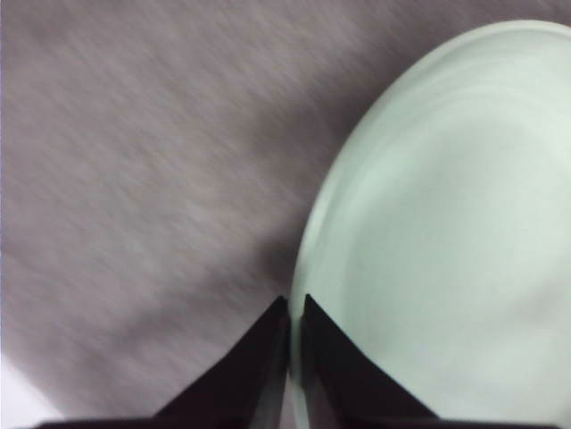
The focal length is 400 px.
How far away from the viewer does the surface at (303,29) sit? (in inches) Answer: About 5.8 in.
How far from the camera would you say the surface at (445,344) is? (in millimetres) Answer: About 164 mm.
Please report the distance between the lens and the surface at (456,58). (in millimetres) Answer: About 133 mm.
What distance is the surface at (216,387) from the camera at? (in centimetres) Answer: About 7.6 cm.
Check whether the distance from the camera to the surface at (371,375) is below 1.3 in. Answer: No.
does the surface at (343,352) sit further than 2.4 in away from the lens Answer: Yes.
